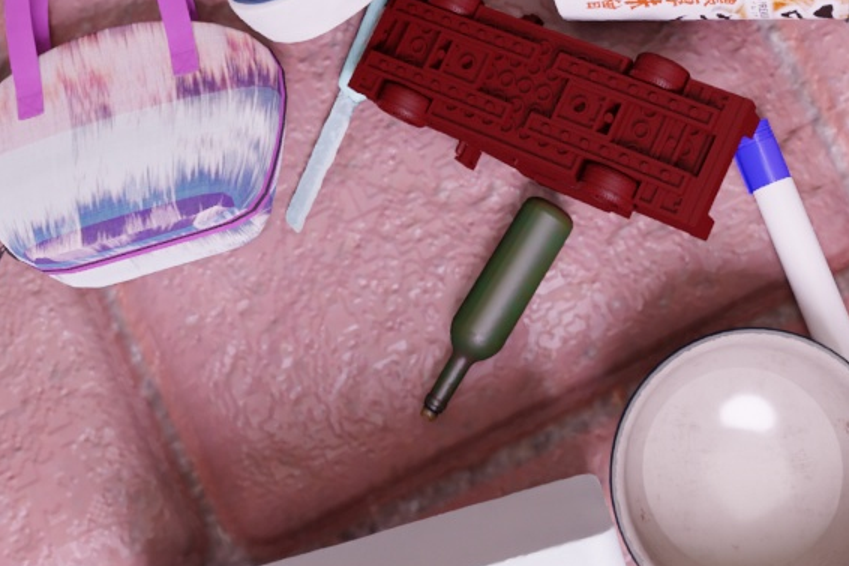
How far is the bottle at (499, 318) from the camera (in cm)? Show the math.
Edges: (555, 203), (427, 417)
True span ≈ 10.7 cm
Span in the image = √((555 - 427)² + (417 - 203)²) = 249 px
Focal length ≈ 1380 px
Distance from the camera = focal length × true span / span in the image = 1380 × 10.7 / 249 = 59.3 cm
